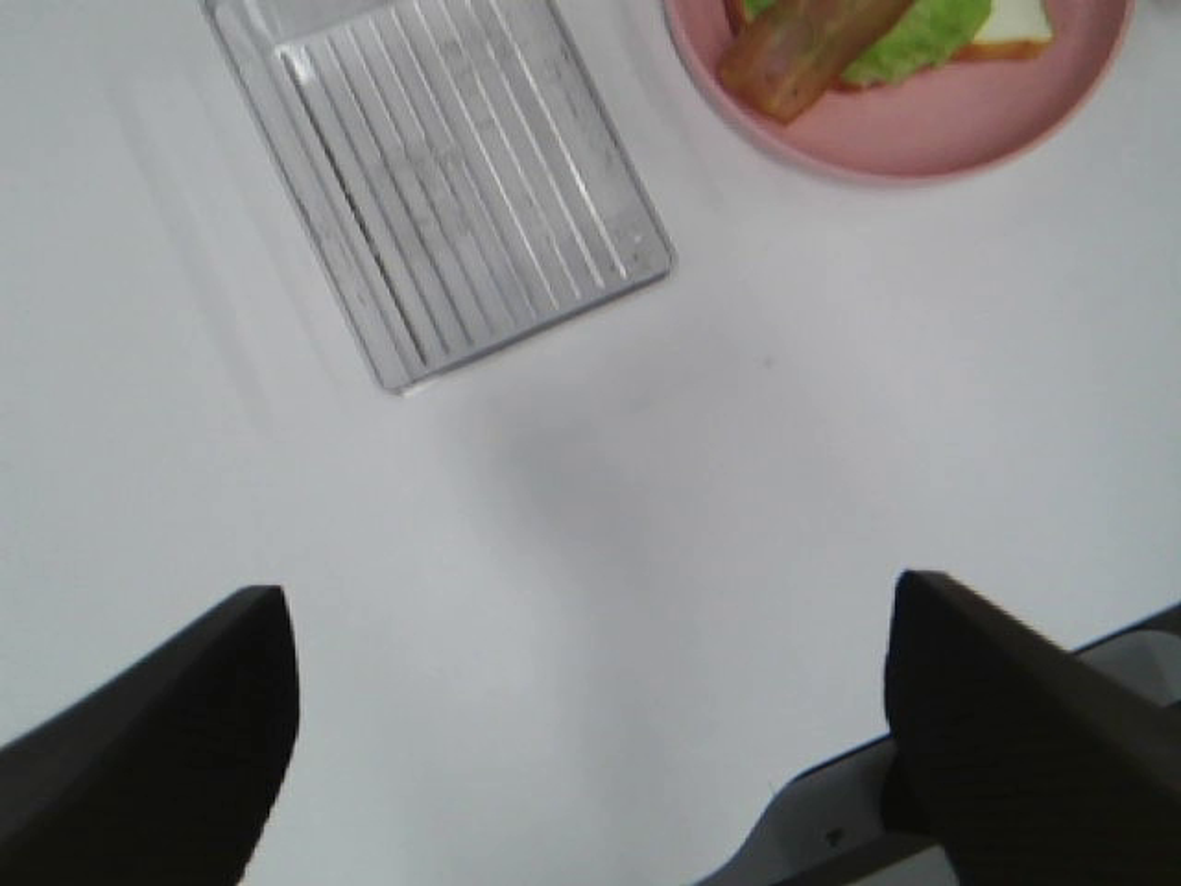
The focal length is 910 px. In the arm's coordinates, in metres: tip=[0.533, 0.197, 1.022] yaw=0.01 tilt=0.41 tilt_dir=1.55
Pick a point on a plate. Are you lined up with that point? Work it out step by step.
Plate: at (962, 119)
Where the gripper would land: (564, 505)
Error right in the picture ~ 0.178 m
Error up in the picture ~ 0.178 m
Picture right, in the arm's axes = (cos(yaw), sin(yaw)) = (cos(0.01), sin(0.01)) = (1.000, 0.010)
Picture up, in the arm's axes = (-sin(yaw), cos(yaw)) = (-0.010, 1.000)
Move = error right * picture right + error up * picture up = 0.178 * (1.000, 0.010) + 0.178 * (-0.010, 1.000) = (0.176, 0.180) m
Goal = tip + move = (0.533, 0.197) + (0.176, 0.180) = (0.709, 0.377) m
Distance to move = sqrt(0.176**2 + 0.180**2) = 0.252 m
Lined up (within 0.02 m)? 0.252 >= 0.02, so no
